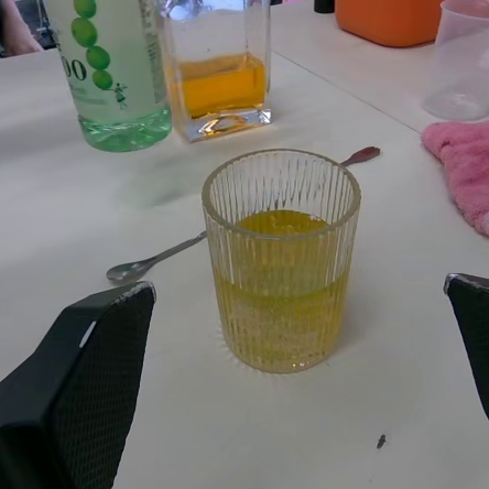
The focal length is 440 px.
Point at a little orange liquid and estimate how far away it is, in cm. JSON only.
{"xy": [221, 83], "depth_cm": 38.3}
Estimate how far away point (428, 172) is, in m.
0.359
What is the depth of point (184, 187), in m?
0.350
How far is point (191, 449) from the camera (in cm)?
19.9
